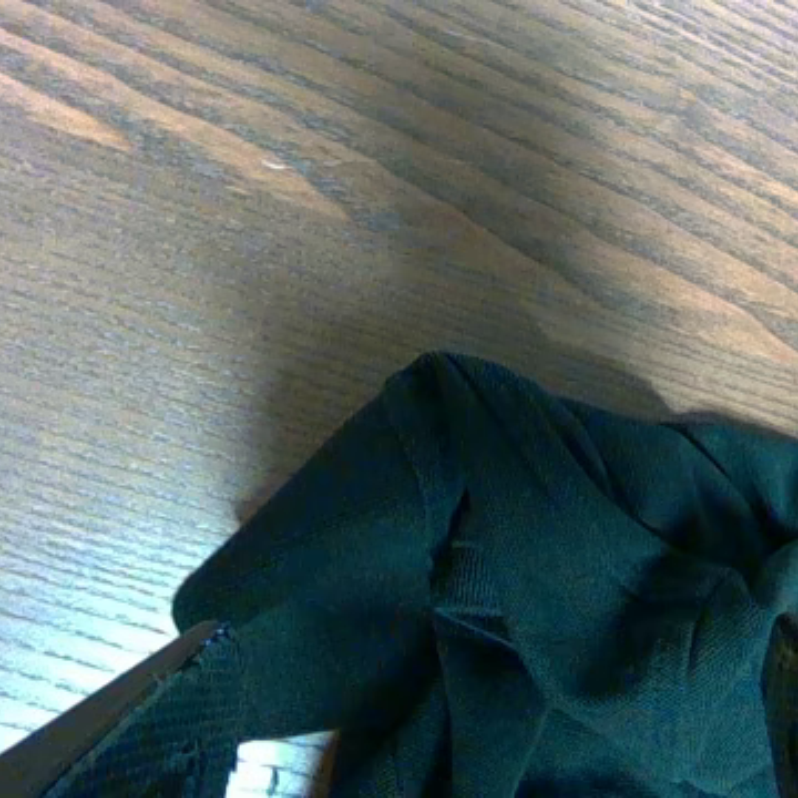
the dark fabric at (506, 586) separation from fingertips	8.9 cm.
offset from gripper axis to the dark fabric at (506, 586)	0.5 cm right, 5.1 cm down.
